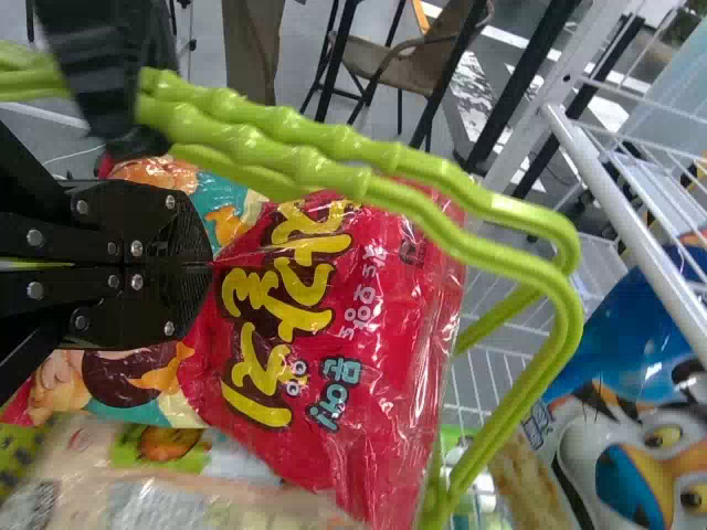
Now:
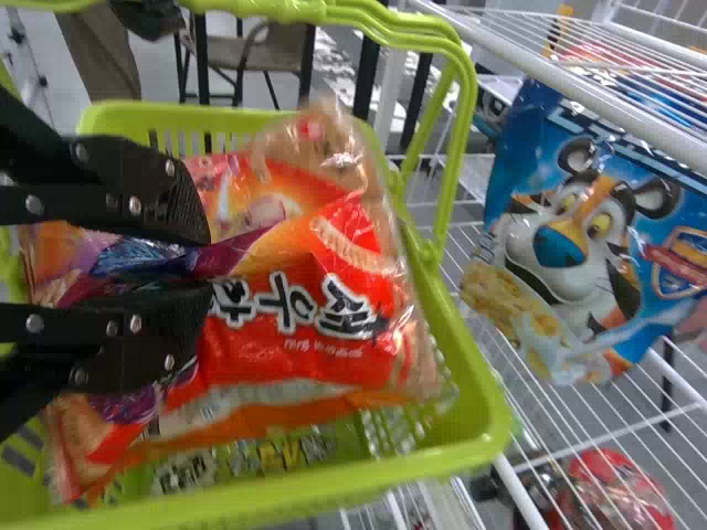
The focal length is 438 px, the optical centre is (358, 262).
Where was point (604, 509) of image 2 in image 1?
out of view
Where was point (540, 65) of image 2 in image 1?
[689, 309]
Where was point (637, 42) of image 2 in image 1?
out of view
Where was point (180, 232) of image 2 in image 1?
on the gripper
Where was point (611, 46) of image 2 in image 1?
out of view
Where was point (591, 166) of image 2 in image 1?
out of view
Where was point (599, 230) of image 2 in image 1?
[701, 504]
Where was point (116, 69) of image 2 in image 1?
[258, 49]
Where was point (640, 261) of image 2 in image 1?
out of view
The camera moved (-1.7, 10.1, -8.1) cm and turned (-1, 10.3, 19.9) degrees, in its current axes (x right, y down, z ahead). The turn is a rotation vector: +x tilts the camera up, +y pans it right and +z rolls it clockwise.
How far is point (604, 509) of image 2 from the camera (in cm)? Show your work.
Match in image 1: out of view, so can't triangulate
Estimated depth ≈ 40.4 cm
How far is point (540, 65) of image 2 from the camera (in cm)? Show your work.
Match in image 1: (689, 309)
Lens distortion: small
Without the rotation = (689, 309) rotated by (1, -10.3, -19.9) degrees = (576, 206)
Disparity in y = 206 - 65 = 141 px
Pixels from centre = 206 - 262 = -56 px
Depth = (focal length × move down - pixels from centre × move ahead) / disparity = (438 × 10.1 - (-56) × (-8.1)) / 141 = (4423.8 - 453.6) / 141 = 3970.2 / 141 = 28.2 cm
